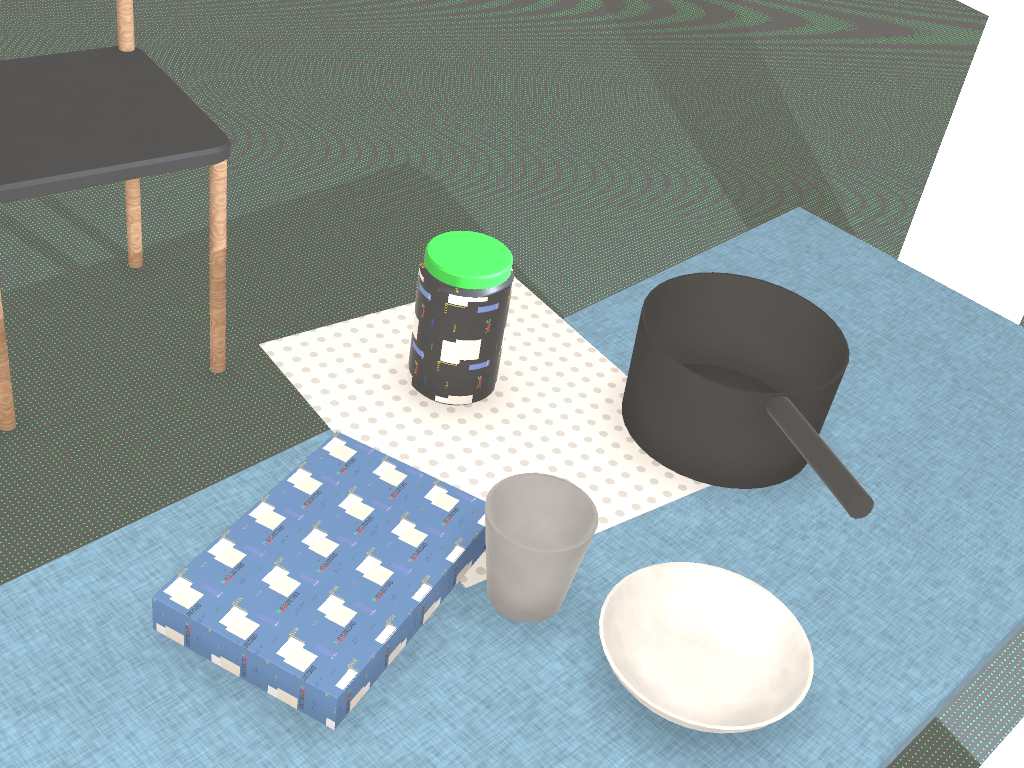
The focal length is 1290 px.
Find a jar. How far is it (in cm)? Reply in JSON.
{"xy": [460, 317], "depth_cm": 118.8}
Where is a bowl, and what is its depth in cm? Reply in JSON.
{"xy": [705, 647], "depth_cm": 104.9}
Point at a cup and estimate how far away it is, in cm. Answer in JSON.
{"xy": [539, 525], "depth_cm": 107.3}
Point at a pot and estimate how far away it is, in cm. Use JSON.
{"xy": [744, 355], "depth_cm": 135.2}
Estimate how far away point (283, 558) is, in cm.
101.6
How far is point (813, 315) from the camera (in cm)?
128.1
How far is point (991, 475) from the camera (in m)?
1.291
